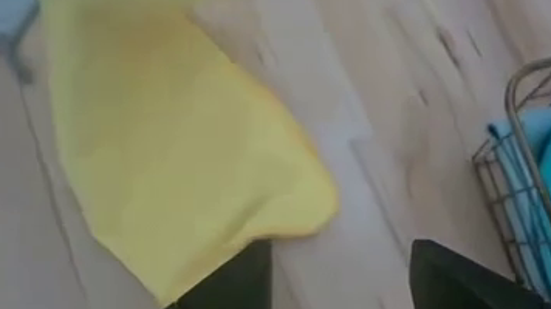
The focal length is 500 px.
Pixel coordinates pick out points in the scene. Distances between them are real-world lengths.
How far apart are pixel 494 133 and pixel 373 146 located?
9.3 centimetres

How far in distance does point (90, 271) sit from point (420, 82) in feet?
0.862

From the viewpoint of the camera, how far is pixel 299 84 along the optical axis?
363 millimetres

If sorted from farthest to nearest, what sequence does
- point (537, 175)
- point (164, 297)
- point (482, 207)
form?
1. point (482, 207)
2. point (164, 297)
3. point (537, 175)

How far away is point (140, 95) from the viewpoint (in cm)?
34.4

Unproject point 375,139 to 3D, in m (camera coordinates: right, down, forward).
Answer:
(0.071, -0.010, 0.354)

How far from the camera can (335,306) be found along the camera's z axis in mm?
323

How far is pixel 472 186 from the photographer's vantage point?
1.137ft

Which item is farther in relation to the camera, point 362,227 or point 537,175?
point 362,227

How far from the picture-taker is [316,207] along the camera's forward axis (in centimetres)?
33.1

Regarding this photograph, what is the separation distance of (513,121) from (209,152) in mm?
190

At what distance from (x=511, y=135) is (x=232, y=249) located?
7.14 inches

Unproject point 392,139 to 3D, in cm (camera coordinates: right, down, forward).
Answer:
(8.3, -1.0, 35.4)

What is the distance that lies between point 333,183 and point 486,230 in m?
0.111

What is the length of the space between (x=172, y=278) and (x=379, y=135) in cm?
17.1

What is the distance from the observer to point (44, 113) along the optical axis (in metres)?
0.352

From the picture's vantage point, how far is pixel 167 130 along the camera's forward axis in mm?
343

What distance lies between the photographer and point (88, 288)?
32.2cm

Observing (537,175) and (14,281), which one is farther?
(14,281)

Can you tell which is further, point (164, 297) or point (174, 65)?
point (174, 65)

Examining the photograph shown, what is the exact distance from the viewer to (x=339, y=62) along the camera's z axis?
1.209 feet

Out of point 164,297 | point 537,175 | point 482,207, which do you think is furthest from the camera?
point 482,207

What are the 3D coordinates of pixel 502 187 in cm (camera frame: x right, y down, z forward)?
(16.0, 2.4, 34.6)
